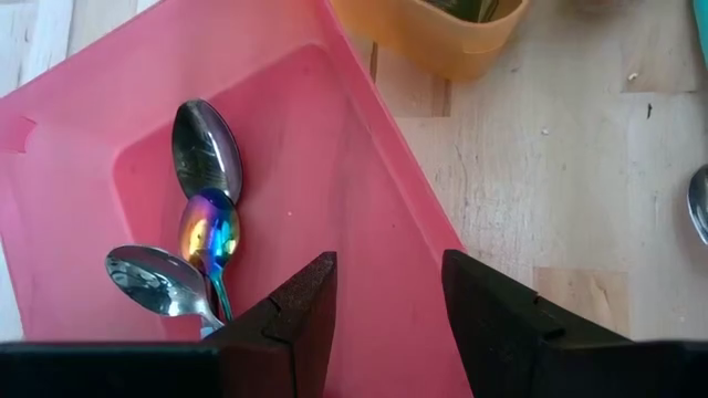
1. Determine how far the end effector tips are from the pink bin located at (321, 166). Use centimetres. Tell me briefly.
The distance separating the pink bin located at (321, 166) from the fingertips is 11.4 cm.
